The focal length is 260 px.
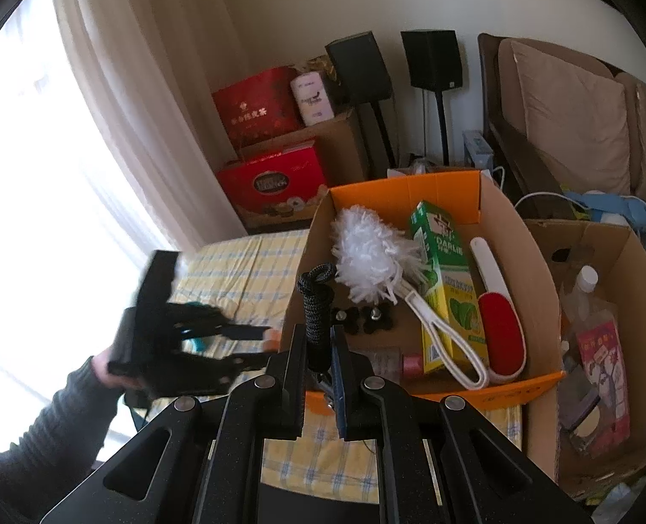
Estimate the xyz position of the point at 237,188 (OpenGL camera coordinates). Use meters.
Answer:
(-0.262, 0.226, -0.752)

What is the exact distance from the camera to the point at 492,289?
10.17 inches

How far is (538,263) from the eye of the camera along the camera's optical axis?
195 millimetres

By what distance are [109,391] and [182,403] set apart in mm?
191

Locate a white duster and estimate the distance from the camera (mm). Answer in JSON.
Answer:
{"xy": [367, 257], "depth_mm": 264}

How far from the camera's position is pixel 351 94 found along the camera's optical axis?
0.676 metres

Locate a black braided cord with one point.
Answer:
[318, 304]

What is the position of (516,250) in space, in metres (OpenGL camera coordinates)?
(0.224, 0.013, -0.243)

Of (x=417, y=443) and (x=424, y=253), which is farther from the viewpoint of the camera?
(x=424, y=253)

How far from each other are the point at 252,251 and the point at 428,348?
0.362 meters

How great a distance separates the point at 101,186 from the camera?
38.9 centimetres

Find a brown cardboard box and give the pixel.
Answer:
(596,329)

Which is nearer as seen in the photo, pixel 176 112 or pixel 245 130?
pixel 176 112

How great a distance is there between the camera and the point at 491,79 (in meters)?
0.635

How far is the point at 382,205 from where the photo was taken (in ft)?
1.231

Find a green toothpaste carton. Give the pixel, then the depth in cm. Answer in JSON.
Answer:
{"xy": [445, 278], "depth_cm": 24.5}

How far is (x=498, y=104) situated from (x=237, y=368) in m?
1.101

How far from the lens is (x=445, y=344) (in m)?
0.201

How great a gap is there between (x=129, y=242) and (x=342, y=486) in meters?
0.618

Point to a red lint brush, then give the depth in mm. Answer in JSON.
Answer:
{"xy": [501, 325], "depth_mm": 221}

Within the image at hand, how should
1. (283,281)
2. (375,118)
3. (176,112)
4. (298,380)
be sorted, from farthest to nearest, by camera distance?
(375,118)
(176,112)
(283,281)
(298,380)

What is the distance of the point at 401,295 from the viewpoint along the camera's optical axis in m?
0.260

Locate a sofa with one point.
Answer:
(579,121)
